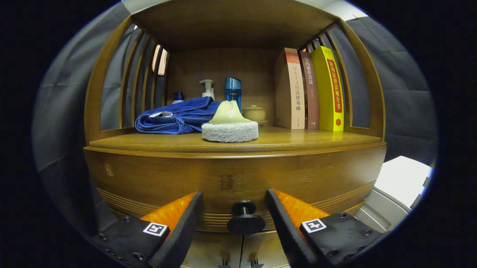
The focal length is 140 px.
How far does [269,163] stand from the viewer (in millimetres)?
156

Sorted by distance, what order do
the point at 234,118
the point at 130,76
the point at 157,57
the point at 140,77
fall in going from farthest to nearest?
the point at 157,57
the point at 140,77
the point at 130,76
the point at 234,118

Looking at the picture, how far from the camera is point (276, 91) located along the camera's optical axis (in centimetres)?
51.6

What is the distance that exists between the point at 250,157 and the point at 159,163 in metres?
0.11

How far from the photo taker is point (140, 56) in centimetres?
28.1

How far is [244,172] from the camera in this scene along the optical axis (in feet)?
0.51

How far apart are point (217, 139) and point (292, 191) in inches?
5.07

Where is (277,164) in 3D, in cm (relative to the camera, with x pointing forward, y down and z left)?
(15.6, 4.0, -4.6)

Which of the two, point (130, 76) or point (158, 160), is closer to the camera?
point (158, 160)

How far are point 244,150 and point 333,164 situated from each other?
13.3 cm

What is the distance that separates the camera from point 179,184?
15.2 cm

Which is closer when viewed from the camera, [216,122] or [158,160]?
[158,160]

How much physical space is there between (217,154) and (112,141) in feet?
0.68

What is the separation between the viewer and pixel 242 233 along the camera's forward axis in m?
0.11

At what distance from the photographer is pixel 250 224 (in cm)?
10.9

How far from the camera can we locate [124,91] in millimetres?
252

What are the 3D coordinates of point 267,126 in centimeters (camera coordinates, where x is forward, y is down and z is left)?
(46.9, -2.8, -9.7)

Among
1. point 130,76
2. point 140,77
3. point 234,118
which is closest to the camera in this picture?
point 234,118

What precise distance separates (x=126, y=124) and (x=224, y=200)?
325 mm

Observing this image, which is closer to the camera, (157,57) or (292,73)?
(292,73)

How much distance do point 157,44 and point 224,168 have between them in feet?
1.87

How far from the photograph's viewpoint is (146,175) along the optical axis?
0.15 metres

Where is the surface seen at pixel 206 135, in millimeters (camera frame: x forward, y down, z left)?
(187, 3, 44)
